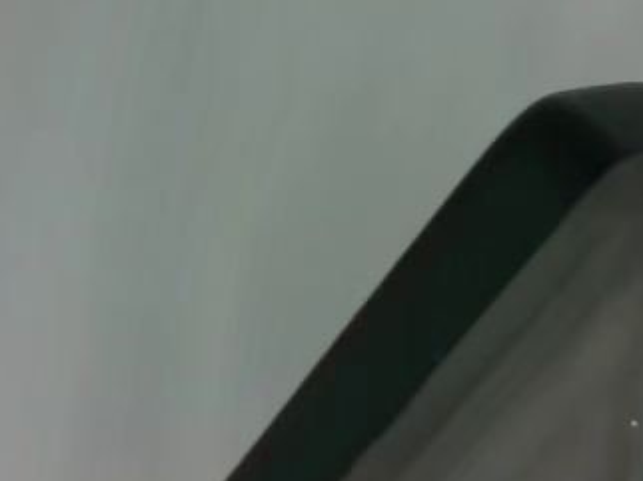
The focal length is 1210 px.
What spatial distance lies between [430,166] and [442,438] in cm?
7.3

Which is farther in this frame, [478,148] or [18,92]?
[18,92]

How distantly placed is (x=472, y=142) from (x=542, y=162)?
0.120 metres

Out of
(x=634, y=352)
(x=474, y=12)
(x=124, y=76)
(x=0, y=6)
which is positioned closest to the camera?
(x=634, y=352)

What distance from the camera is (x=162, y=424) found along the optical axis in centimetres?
37.9

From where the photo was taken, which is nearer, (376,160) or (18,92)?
(376,160)

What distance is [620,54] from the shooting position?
26.7cm

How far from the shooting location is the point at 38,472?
0.434 m

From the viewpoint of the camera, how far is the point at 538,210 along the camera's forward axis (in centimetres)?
17.9

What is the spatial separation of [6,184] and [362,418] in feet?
1.079

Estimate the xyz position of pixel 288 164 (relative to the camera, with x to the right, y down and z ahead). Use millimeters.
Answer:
(-10, -22, 354)

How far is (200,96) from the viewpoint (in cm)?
39.7

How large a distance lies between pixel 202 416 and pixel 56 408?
0.296ft

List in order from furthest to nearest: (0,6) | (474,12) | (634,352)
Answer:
1. (0,6)
2. (474,12)
3. (634,352)

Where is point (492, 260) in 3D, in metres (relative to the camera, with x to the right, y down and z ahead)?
(0.026, 0.003, 0.185)

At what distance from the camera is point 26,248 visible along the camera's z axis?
473 mm

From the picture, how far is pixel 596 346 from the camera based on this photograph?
0.255 meters

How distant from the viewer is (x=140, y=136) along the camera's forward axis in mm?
423

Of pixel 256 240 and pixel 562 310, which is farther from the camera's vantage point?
pixel 256 240

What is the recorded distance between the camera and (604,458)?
25.0cm

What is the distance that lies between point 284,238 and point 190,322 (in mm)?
49

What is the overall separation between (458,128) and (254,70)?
0.096 m

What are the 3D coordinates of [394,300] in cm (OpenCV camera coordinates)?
(1.2, 1.0, 19.6)
